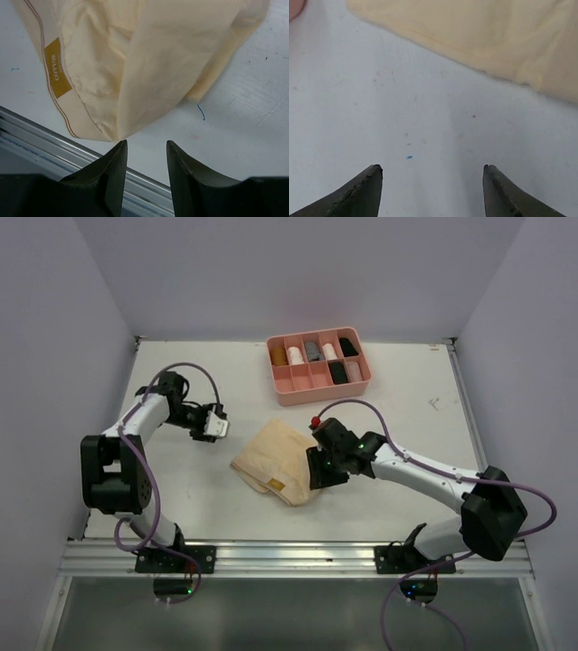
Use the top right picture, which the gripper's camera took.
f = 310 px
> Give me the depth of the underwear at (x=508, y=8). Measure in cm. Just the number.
20.8
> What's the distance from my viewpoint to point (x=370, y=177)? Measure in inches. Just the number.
4.9
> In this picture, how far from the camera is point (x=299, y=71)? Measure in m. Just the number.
0.289
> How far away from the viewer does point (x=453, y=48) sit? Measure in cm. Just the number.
22.4
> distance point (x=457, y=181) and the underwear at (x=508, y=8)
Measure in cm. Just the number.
12.9
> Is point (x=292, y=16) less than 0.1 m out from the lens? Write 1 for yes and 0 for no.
0
